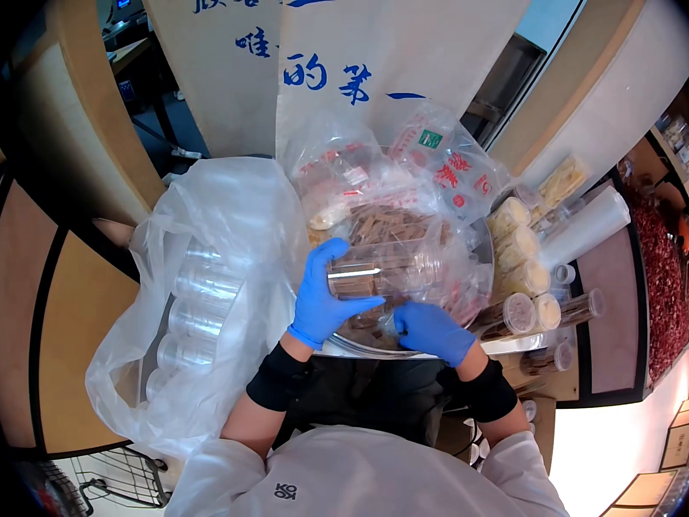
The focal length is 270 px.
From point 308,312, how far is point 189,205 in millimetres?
232

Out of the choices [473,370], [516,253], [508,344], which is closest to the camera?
[473,370]

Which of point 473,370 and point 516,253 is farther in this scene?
point 516,253

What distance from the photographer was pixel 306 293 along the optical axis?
35.4cm

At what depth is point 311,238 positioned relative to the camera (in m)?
0.556

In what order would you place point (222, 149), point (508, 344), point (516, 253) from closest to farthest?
point (516, 253) → point (508, 344) → point (222, 149)

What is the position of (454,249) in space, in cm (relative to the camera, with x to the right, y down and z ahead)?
(22.3, -1.9, 50.5)

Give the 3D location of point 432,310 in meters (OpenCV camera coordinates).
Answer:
(0.139, 0.084, 0.400)

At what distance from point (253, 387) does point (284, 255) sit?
0.209 m

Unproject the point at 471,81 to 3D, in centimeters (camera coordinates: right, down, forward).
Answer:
(30.1, -43.2, 48.1)

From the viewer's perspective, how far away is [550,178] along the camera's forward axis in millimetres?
467

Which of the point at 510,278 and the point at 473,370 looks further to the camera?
the point at 510,278

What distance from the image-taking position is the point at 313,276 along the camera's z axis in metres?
0.342

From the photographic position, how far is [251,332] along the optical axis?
0.393 metres

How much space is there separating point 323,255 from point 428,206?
35.8cm

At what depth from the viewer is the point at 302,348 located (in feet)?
1.155

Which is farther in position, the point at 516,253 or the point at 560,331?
the point at 560,331

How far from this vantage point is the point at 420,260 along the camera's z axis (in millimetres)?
449

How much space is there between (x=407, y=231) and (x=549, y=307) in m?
0.338

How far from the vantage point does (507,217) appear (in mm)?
485

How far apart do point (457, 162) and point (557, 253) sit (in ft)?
1.355

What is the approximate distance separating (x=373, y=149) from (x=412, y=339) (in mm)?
404

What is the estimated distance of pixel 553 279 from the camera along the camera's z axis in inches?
23.19
